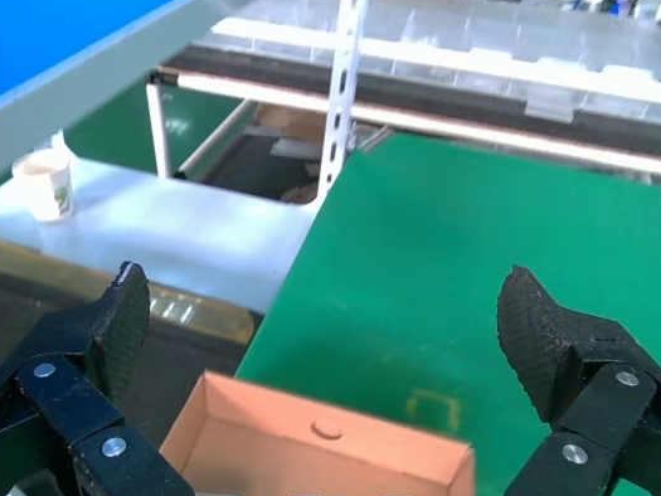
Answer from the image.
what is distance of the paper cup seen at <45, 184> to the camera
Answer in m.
About 0.729 m
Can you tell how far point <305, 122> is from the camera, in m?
About 1.729 m
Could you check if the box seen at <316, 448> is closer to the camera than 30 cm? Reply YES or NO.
NO
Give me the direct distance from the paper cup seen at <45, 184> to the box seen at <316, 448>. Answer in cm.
About 56.1 cm
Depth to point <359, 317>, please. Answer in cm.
About 49.4 cm
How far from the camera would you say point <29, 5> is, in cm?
About 15.5 cm
